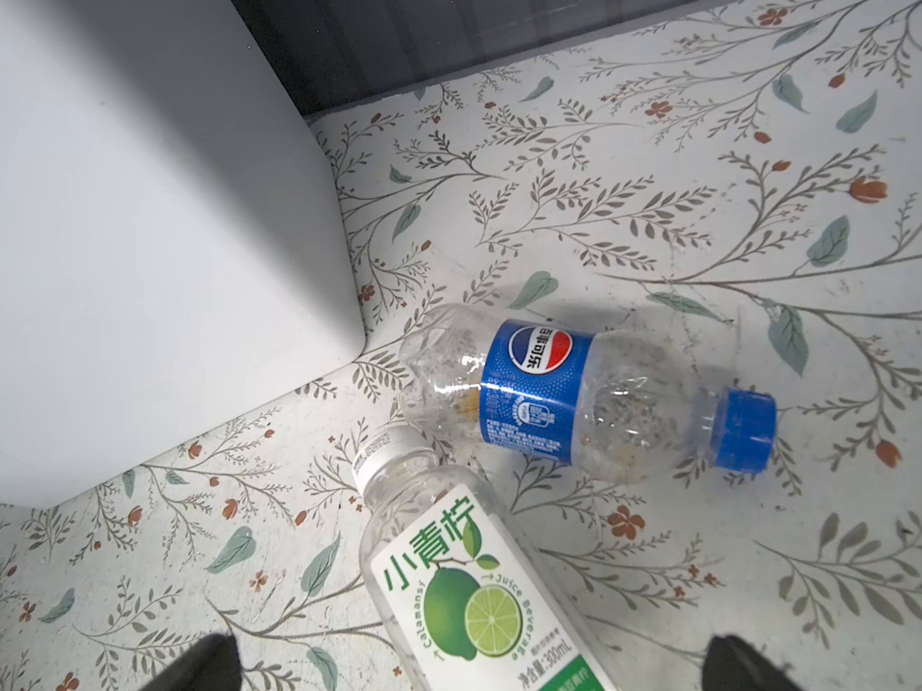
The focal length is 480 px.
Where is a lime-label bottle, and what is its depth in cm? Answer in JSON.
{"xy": [494, 623], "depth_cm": 18.0}
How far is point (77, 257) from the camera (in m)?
0.19
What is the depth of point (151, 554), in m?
0.29
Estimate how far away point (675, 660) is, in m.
0.19
